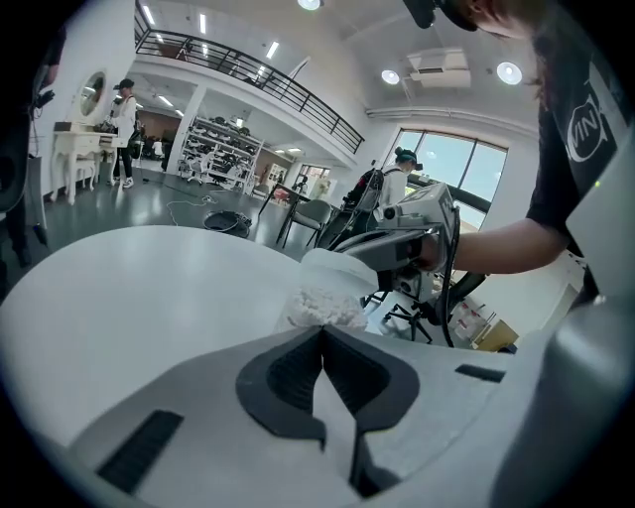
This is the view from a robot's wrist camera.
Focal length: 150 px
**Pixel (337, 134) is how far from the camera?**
4.36 m

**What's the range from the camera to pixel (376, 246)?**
0.14 m

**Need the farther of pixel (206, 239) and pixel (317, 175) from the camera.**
pixel (317, 175)

